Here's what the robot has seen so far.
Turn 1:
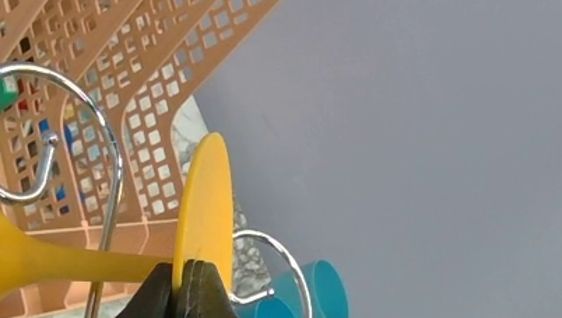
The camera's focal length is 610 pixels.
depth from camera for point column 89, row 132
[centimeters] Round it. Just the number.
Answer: 63
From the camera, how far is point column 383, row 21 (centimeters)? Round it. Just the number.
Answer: 84
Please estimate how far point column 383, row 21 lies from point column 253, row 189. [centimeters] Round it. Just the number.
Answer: 32
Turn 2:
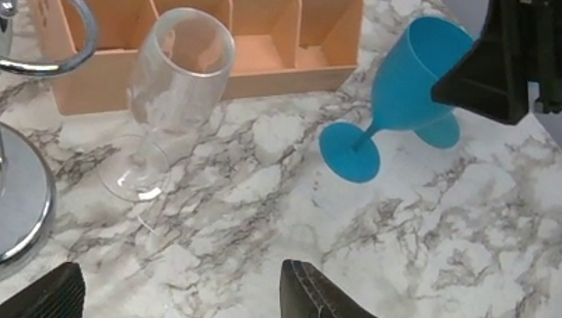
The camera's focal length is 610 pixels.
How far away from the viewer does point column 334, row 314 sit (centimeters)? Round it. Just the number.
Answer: 10
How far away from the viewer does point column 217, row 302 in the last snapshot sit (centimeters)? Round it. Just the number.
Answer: 51
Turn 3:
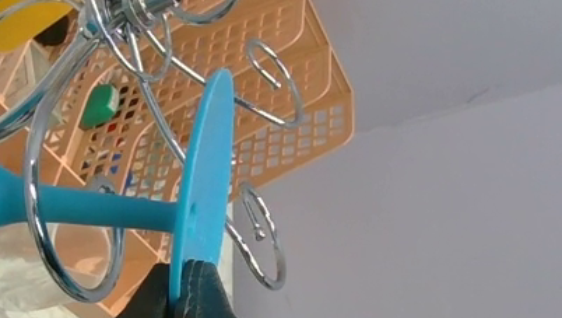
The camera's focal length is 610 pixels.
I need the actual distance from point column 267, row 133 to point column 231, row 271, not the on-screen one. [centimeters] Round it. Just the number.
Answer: 30
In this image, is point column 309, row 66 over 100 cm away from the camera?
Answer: no
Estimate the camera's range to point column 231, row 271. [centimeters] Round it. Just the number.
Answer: 99
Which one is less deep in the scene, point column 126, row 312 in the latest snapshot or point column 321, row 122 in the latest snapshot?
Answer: point column 126, row 312 in the latest snapshot
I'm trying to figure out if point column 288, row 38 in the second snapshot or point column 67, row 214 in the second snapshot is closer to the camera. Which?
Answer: point column 67, row 214 in the second snapshot
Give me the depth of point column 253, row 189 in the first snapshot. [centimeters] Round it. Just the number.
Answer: 96
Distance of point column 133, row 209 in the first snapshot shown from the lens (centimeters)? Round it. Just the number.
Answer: 59
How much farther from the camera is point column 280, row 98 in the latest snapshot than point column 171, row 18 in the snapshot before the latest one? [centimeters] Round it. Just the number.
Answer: 30
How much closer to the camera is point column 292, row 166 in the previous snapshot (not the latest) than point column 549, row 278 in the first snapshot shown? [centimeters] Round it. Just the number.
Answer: 19
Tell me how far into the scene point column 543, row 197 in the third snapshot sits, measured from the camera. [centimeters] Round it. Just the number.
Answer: 88
